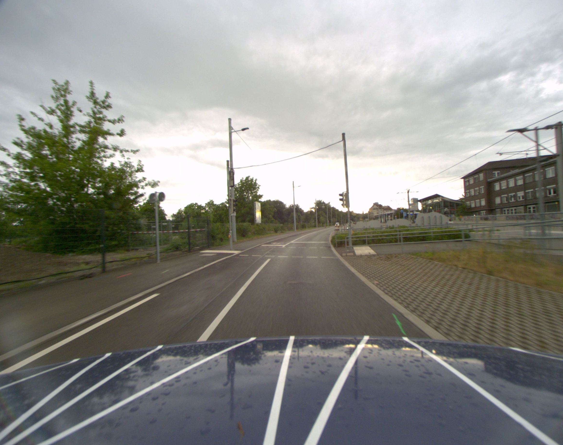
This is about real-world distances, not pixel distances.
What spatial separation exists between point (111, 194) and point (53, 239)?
5.60 m

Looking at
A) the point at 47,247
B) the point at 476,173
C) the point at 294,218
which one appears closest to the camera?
the point at 47,247

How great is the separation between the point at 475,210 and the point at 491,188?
8.77m

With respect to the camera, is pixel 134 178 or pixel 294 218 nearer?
pixel 134 178

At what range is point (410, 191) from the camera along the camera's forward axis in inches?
1618

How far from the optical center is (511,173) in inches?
2342

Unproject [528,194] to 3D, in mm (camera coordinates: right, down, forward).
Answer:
(58139, -6462, 48514)

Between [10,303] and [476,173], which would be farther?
[476,173]

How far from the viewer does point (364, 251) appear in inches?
463

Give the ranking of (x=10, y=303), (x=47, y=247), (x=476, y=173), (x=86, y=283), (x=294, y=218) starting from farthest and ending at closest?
1. (x=476, y=173)
2. (x=294, y=218)
3. (x=47, y=247)
4. (x=86, y=283)
5. (x=10, y=303)

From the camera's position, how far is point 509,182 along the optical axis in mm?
54242

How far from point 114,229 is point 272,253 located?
1085cm

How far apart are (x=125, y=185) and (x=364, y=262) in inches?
635

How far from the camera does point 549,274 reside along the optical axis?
15.8 feet

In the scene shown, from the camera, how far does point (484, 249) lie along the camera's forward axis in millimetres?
6725

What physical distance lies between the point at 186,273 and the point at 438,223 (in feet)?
53.8

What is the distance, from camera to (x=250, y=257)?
11.4 m

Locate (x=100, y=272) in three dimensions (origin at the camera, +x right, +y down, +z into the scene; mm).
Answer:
(-6472, 1815, 8266)

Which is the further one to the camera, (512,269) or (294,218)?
(294,218)

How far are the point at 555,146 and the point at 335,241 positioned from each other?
14.5 meters

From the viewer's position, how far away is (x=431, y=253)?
9559 millimetres

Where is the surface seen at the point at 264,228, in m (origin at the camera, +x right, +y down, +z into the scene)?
(-2.38, 0.98, 33.15)

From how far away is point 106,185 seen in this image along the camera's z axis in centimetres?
1567
